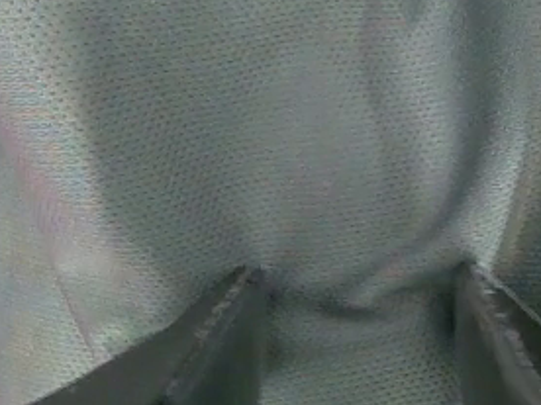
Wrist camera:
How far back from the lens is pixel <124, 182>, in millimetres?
127 millimetres
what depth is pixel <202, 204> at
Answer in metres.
0.133 metres
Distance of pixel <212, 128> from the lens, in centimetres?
13.1 centimetres
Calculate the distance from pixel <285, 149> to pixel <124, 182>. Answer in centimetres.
2.8 centimetres
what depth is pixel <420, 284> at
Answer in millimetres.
139 millimetres
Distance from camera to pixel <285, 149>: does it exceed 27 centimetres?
no
